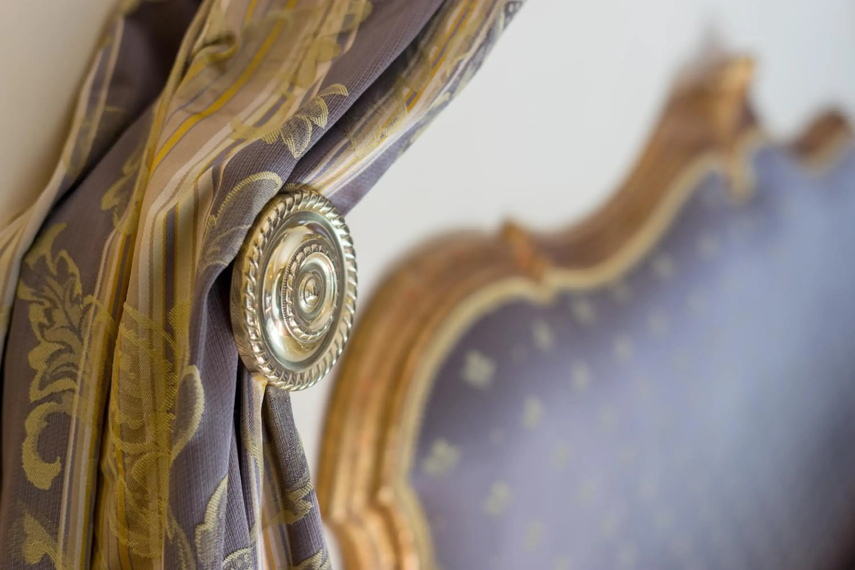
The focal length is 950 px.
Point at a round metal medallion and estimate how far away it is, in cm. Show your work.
Position in the image: (294, 289)
Edge pixels: (284, 389), (304, 191)
Apparent size = √((304 - 284)² + (389 - 191)²) = 199 px
True size ≈ 9.0 cm
Distance = focal length × true size / apparent size = 950 × 9.0 / 199 = 43.0 cm
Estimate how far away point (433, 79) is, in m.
0.45
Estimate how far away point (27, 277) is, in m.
0.43
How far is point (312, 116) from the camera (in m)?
0.42
